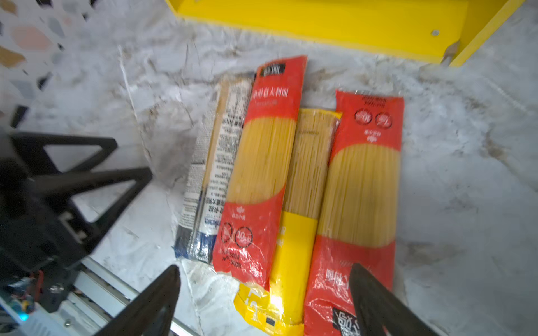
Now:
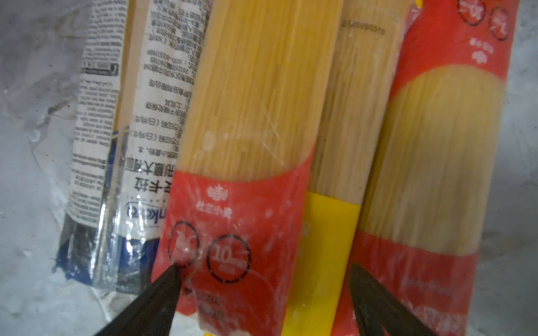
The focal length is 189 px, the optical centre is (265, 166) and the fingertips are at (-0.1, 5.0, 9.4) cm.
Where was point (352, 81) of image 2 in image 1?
[304, 157]
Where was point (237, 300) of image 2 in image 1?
[246, 255]
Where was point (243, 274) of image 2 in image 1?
[248, 244]
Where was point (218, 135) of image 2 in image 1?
[242, 185]
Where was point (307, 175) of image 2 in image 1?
[279, 201]
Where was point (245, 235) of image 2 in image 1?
[250, 226]
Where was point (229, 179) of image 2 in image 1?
[245, 203]
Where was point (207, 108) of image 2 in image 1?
[238, 175]
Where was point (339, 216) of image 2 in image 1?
[302, 223]
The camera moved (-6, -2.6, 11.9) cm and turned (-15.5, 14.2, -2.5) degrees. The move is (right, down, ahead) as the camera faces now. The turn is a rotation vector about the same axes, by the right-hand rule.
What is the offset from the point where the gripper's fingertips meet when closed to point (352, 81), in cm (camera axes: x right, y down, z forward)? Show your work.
In image 1: (304, 157)
Lens distortion: small
Without the rotation = (304, 157) rotated by (15.5, -14.2, 2.5) degrees = (259, 105)
Parallax in x = 259 - 352 = -93 px
Pixels from centre = 259 - 265 = -6 px
Depth = (focal length * move right - pixels from centre * move ahead) / parallax = (189 * (-6) - (-6) * 11.9) / (-93) = (-1134 - (-71.4)) / (-93) = -1062.6 / (-93) = 11.4 cm
Right of the camera ≈ 5.3 cm
Down from the camera ≈ -4.8 cm
From the fingertips = (right, down, depth) - fingertips = (5.3, -4.8, 11.4) - (-0.1, 5.0, 9.4) = (5.4, -9.8, 2.0) cm
Between the fingers? no
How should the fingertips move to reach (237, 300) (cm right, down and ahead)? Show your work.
In image 1: (246, 255)
Lens distortion: small
Without the rotation = (246, 255) rotated by (15.5, -14.2, 2.5) degrees = (197, 200)
Parallax in y = 200 - 300 = -100 px
Pixels from centre = 200 - 166 = 34 px
Depth = (focal length * move down - pixels from centre * move ahead) / parallax = (189 * (-2.6) - 34 * 11.9) / (-100) = (-491.4 - 404.6) / (-100) = -896 / (-100) = 9.0 cm
Right of the camera ≈ -1.3 cm
Down from the camera ≈ 5.9 cm
From the fingertips = (right, down, depth) - fingertips = (-1.3, 5.9, 9.0) - (-0.1, 5.0, 9.4) = (-1.2, 0.9, -0.4) cm
Between the fingers? yes
